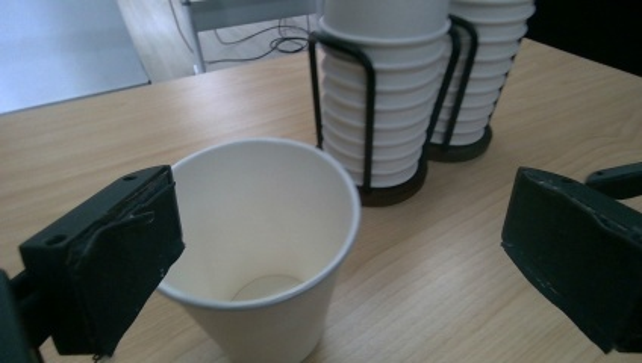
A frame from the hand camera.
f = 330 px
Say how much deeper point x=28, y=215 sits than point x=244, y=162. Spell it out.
Ten centimetres

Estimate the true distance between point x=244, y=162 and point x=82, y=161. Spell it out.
Twenty-five centimetres

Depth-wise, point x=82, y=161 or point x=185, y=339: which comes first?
Point x=185, y=339

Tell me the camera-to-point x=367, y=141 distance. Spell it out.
Twenty-four centimetres

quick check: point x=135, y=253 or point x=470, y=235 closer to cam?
Point x=135, y=253

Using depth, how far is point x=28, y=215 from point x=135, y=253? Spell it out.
Twenty-eight centimetres

